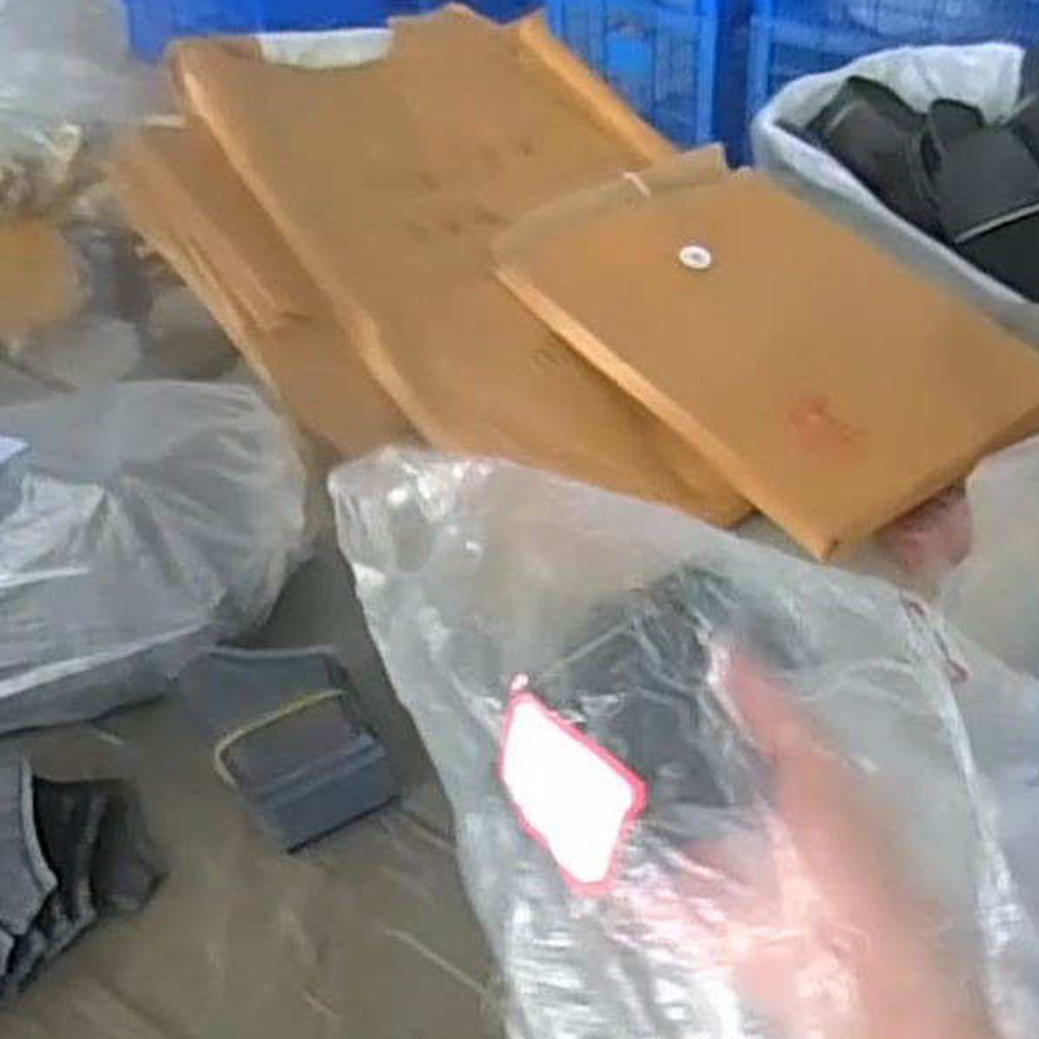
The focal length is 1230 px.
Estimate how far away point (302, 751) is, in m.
0.606
